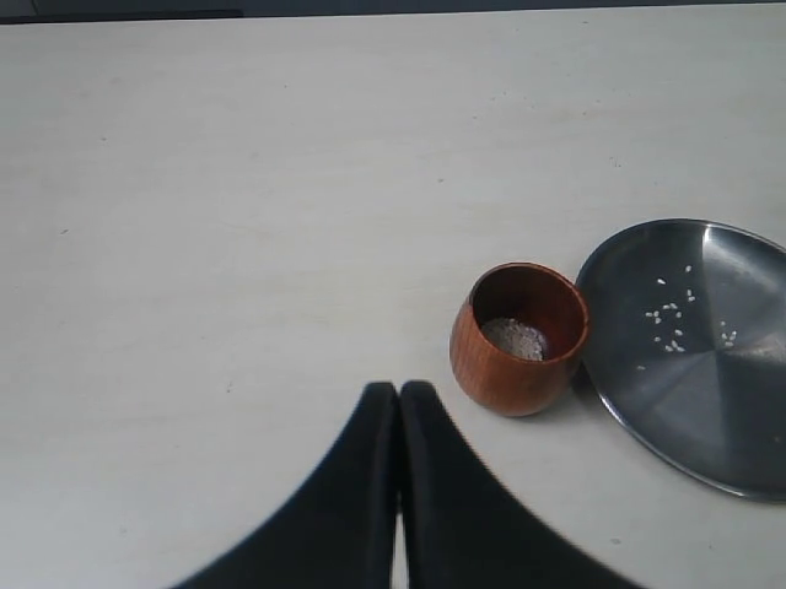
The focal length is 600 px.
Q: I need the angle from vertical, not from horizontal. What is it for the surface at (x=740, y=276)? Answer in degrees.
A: 72 deg
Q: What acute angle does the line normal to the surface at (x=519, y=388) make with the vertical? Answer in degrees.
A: 85 deg
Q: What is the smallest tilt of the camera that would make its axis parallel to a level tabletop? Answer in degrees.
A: 58 deg
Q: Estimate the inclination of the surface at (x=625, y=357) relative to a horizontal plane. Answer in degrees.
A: 11 deg
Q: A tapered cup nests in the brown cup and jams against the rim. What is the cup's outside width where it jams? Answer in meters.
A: 0.06m
